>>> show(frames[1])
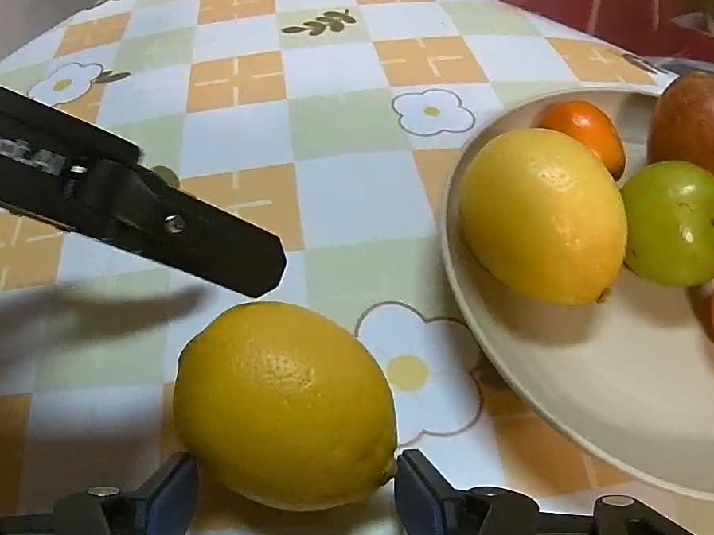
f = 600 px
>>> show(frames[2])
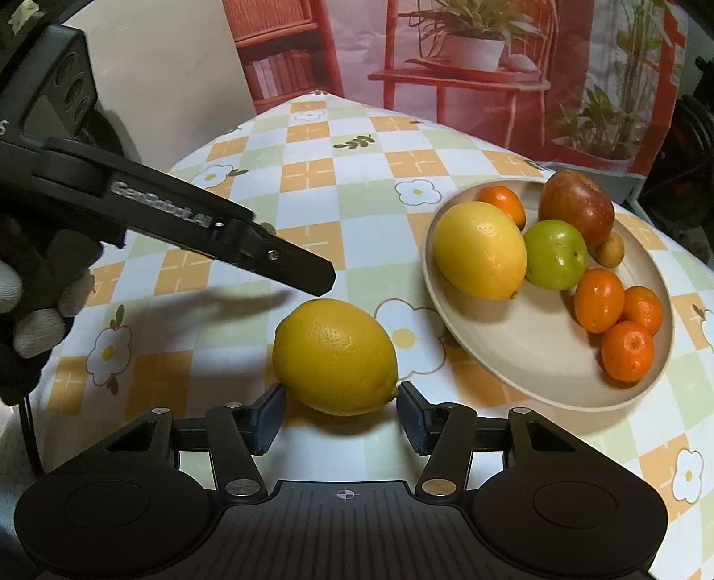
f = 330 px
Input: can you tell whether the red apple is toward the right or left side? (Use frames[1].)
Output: Right.
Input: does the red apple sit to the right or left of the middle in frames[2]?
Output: Right.
